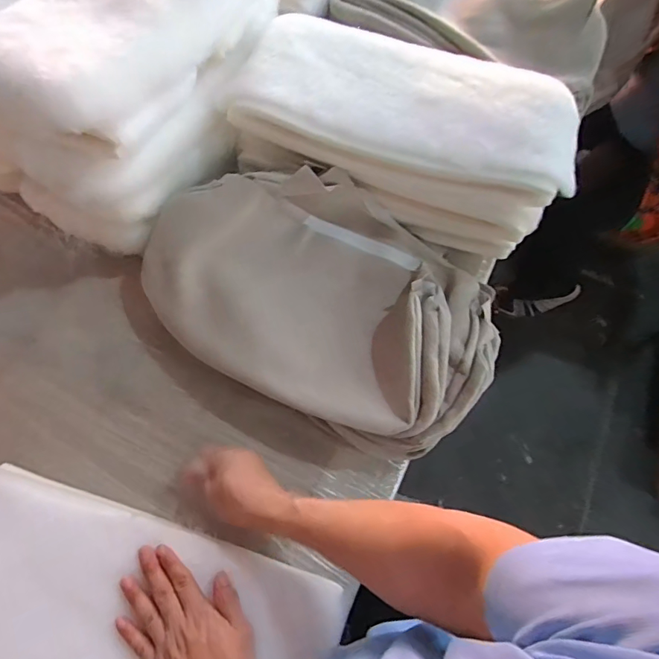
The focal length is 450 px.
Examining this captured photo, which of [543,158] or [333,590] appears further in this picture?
[543,158]

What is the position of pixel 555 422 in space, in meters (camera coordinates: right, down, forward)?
(0.655, 0.273, 1.386)

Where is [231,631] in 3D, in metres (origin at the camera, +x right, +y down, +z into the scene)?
(-0.104, 0.321, 0.472)

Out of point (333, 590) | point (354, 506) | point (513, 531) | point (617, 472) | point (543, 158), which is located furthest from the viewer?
point (617, 472)

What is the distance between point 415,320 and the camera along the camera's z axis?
0.596 metres

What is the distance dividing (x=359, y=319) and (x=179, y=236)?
10.86 inches

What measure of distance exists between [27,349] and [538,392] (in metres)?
1.315

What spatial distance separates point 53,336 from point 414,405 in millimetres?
521

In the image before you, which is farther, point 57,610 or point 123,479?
point 123,479

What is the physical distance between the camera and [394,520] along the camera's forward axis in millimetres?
428

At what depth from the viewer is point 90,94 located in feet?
1.555

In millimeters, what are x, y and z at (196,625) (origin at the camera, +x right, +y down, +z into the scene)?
(-143, 317, 474)

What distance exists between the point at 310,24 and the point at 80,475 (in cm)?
69.5

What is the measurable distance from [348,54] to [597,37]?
0.419 meters

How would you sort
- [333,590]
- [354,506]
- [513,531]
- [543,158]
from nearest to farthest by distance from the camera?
[513,531], [354,506], [333,590], [543,158]

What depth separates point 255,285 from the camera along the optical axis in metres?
0.617

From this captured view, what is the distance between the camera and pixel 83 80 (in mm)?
464

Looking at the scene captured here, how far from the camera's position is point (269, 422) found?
2.003 ft

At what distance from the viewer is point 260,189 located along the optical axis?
63.7cm

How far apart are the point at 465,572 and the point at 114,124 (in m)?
0.585

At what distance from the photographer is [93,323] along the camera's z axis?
0.648m

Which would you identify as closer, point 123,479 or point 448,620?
point 448,620

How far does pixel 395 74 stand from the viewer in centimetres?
64.1
